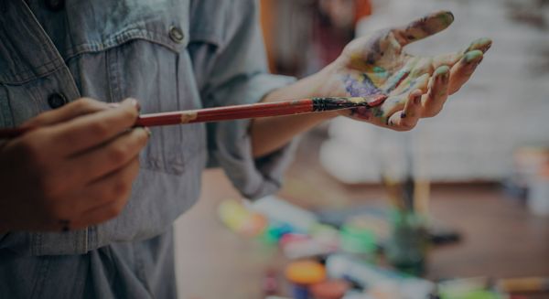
the paint jar seen at (x=407, y=242) width across (cm) = 7
the paint jar seen at (x=407, y=242) depth (cm) = 115
the paint jar seen at (x=407, y=242) → the red brush handle seen at (x=227, y=113) length (cm) = 59
